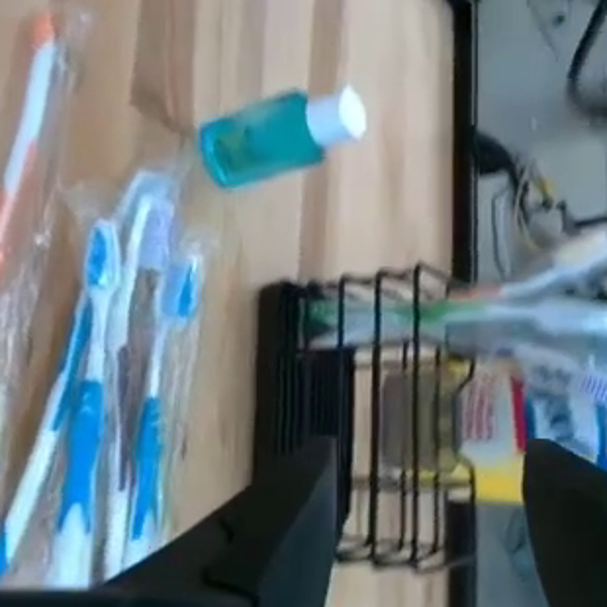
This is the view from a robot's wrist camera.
Of the white-capped blue bottle and the white cap @ (x=333, y=110), the smaller one in real life is the white cap.
From the white cap @ (x=333, y=110), the spot where the white-capped blue bottle @ (x=267, y=140) is lies, in the camera's frame, 1.3 in left, 0.3 in down and 0.6 in forward.
